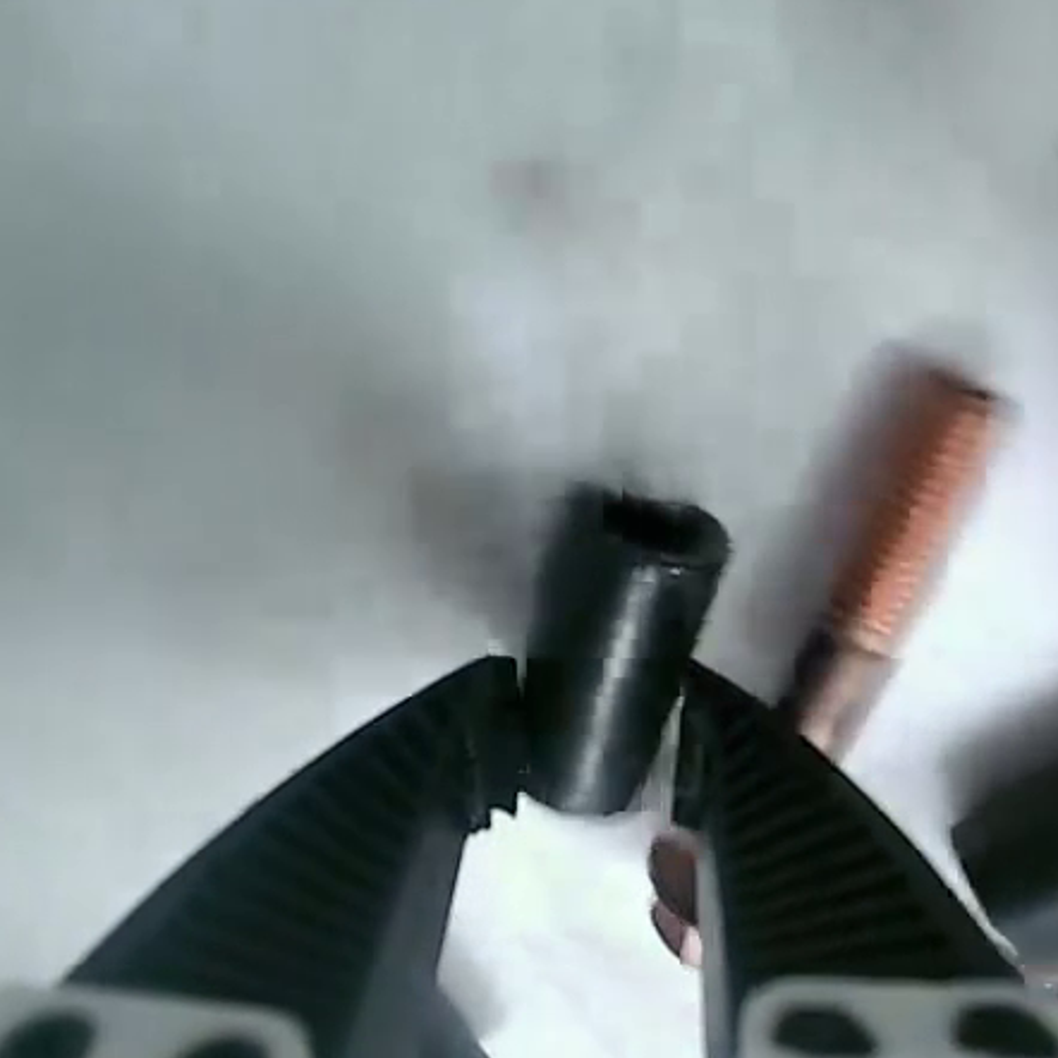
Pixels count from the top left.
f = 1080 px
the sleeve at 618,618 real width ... 0.018 metres.
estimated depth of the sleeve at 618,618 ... 0.111 metres.
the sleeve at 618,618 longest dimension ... 0.038 metres.
